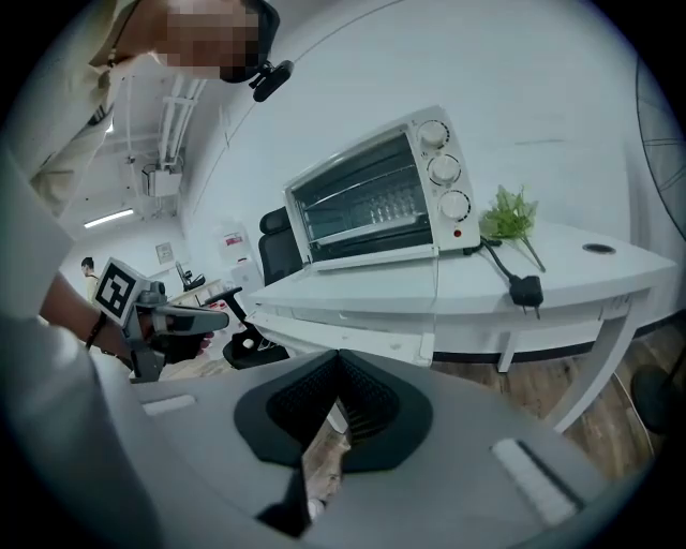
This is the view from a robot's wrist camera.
[request] Has pixel (368, 294) got more than 9.7 cm of space between it and the camera?
A) Yes
B) No
[reply] A
[request] Nearer to camera: pixel (218, 273), or pixel (247, 178)?
A) pixel (218, 273)
B) pixel (247, 178)
[reply] B
[request] What is the depth value of pixel (437, 297)?
A) 16.2 cm
B) 33.0 cm
[reply] A
[request] Taking pixel (373, 252) as the reference, how far behind it is pixel (192, 286) in depth?
A) 178.0 cm
B) 307.4 cm
C) 531.0 cm
[reply] A
[request] From where this photo was taken, how far away is pixel (463, 254)?
A) 16.0 cm
B) 26.2 cm
[reply] B
